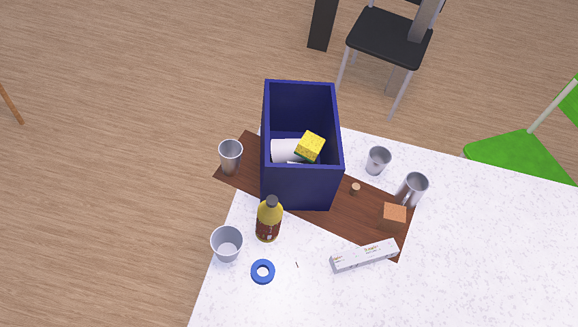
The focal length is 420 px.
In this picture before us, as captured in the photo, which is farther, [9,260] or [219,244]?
[9,260]

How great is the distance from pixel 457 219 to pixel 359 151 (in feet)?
1.178

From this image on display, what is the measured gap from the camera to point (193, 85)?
268.3 centimetres

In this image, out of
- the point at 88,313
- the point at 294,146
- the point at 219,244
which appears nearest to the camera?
the point at 219,244

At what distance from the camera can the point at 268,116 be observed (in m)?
1.119

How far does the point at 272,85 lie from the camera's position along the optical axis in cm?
120.3

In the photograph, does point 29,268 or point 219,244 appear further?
point 29,268

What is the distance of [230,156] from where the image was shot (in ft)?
4.117

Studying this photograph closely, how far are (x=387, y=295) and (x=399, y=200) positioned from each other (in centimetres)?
28.4

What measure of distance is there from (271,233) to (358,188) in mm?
304

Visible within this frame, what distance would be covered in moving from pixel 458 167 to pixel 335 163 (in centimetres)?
50.8

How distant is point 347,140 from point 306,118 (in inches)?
6.51

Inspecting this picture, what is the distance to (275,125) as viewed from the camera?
134.8 centimetres

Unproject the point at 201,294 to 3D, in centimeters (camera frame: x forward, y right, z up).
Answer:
(105.7, -21.8, -32.7)

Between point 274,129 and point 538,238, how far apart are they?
862 millimetres

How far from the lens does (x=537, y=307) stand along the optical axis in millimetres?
1138

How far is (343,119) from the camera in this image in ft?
8.740

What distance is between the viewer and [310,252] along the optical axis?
45.42 inches

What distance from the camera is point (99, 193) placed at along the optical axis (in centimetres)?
218.4

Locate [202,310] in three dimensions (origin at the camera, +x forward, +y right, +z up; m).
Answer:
(1.036, -0.211, -0.359)

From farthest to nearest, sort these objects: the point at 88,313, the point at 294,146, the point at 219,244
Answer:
the point at 88,313
the point at 294,146
the point at 219,244

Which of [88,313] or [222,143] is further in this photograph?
[88,313]

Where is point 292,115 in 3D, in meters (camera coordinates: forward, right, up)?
(1.313, 0.012, 0.149)
